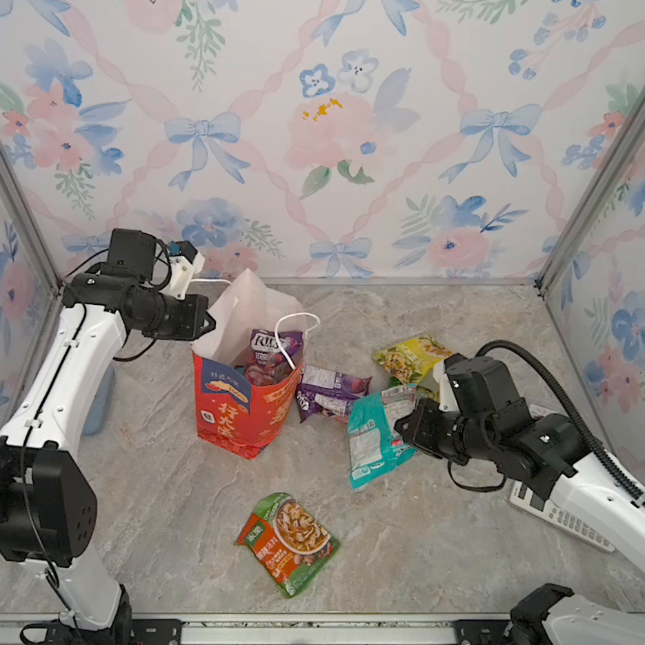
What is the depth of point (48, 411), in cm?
48.5
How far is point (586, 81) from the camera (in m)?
0.906
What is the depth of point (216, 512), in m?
0.885
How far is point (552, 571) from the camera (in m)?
0.828
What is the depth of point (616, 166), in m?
0.993
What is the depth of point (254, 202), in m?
1.109
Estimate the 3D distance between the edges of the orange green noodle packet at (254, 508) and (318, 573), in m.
0.146
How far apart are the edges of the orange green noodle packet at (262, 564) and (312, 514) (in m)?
0.116
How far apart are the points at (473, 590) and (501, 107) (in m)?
0.840
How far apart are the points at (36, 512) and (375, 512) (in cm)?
58.7
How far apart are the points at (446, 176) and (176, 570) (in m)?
0.903
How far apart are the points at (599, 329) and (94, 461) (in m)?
1.051
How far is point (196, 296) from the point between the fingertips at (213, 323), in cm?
11.2
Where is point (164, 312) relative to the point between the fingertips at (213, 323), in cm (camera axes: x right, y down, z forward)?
-5.3, -1.2, -13.0
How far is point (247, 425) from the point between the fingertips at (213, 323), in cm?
18.3
